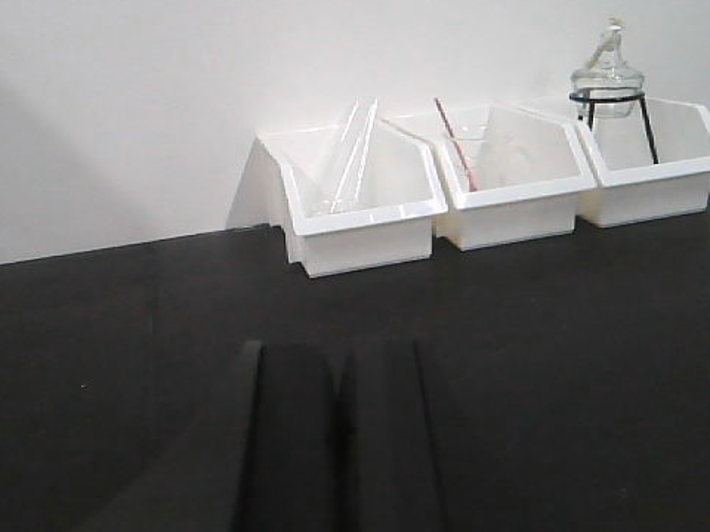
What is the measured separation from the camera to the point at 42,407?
52.5 cm

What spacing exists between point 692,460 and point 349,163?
0.55 metres

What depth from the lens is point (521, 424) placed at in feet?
1.51

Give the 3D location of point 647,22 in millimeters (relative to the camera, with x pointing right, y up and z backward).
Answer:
(382, 319, -948)

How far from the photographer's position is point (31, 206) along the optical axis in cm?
81.5

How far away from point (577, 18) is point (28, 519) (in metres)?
0.82

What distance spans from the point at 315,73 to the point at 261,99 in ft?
0.24

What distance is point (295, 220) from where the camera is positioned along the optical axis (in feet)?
2.21

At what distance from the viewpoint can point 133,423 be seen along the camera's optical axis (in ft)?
1.63

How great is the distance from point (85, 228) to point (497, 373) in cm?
53.4

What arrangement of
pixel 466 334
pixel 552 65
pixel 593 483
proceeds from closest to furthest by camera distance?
pixel 593 483
pixel 466 334
pixel 552 65

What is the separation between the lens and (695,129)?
793 millimetres

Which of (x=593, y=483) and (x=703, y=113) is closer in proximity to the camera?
(x=593, y=483)

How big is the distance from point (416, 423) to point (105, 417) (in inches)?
17.99

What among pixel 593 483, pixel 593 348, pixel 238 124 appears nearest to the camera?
pixel 593 483

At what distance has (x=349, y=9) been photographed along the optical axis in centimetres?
83.9

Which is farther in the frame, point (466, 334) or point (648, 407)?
point (466, 334)

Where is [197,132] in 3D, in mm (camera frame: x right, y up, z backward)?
(-184, 156, -838)

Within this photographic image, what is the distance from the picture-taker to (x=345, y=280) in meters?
0.70

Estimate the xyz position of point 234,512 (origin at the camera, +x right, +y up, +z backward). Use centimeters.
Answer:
(-1.2, -2.4, -7.4)

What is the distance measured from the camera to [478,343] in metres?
0.56

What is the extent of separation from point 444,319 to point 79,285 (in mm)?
381
